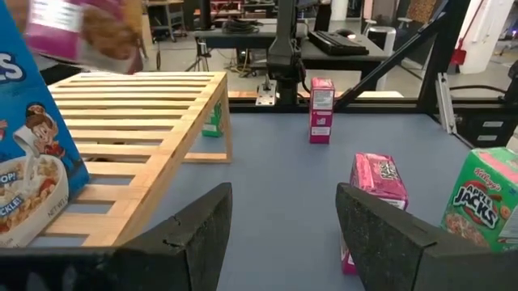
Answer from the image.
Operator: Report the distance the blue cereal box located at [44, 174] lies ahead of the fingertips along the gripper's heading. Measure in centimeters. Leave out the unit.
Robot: 3
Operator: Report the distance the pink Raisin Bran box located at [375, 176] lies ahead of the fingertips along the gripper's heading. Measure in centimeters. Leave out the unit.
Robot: 14
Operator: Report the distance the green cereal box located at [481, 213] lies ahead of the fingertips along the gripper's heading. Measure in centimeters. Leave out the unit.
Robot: 15
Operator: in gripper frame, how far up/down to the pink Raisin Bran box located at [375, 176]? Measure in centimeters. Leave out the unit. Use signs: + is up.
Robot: -6
